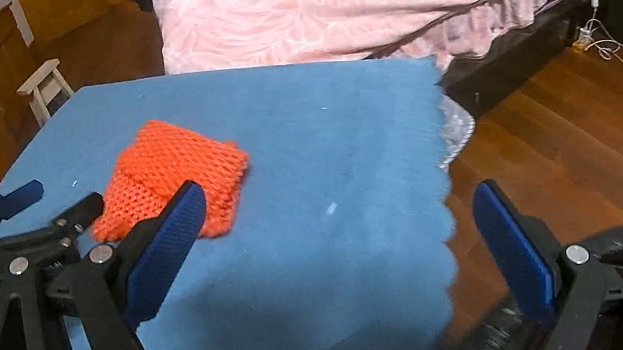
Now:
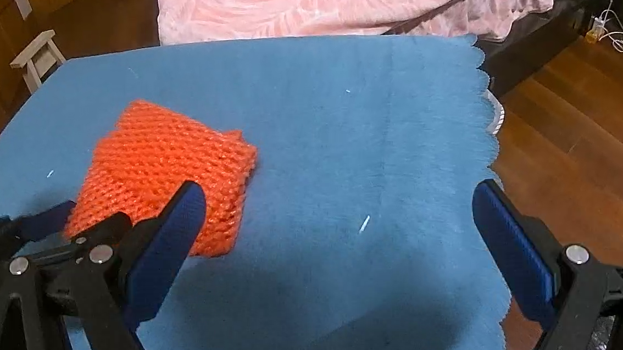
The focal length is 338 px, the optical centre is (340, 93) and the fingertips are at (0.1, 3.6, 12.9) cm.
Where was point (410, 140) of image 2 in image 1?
[374, 145]
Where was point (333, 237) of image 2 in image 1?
[309, 221]
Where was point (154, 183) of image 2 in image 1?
[169, 181]
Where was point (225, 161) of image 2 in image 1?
[224, 163]
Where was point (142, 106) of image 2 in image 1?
[154, 124]
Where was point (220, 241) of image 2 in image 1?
[220, 224]
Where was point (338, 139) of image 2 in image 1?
[315, 146]
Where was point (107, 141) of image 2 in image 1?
[128, 152]
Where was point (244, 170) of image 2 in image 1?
[239, 170]
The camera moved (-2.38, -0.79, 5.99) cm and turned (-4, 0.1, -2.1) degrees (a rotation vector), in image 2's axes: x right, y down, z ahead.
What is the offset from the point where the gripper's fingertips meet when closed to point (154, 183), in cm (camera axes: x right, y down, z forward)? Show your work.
Match in image 1: (169, 181)
Lens distortion: significant, but it mostly cancels in the depth
Corrected for the turn = (169, 181) rotated by (4, -0.1, 2.1) degrees = (168, 150)
Parallax in y = 150 - 183 = -33 px
Pixels from centre = 150 - 93 = 57 px
Depth = (focal length * move down - pixels from centre * move ahead) / parallax = (338 * (-0.79) - 57 * 5.99) / (-33) = (-267.02 - 341.43) / (-33) = -608.45 / (-33) = 18.4 cm
Right of the camera ≈ -11.7 cm
Down from the camera ≈ 5.7 cm
From the fingertips = (right, down, depth) - fingertips = (-11.7, 5.7, 18.4) - (0.1, 3.6, 12.9) = (-11.8, 2.1, 5.5) cm
Between the fingers? no
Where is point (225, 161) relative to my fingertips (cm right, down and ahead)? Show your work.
Match in image 1: (224, 163)
Lens distortion: small
Corrected for the turn = (224, 163) rotated by (4, -0.1, 2.1) degrees = (223, 135)
Parallax in y = 135 - 161 = -26 px
Pixels from centre = 135 - 93 = 42 px
Depth = (focal length * move down - pixels from centre * move ahead) / parallax = (338 * (-0.79) - 42 * 5.99) / (-26) = (-267.02 - 251.58) / (-26) = -518.6 / (-26) = 19.9 cm
Right of the camera ≈ -7.2 cm
Down from the camera ≈ 4.3 cm
From the fingertips = (right, down, depth) - fingertips = (-7.2, 4.3, 19.9) - (0.1, 3.6, 12.9) = (-7.3, 0.7, 7.0) cm
Between the fingers? no
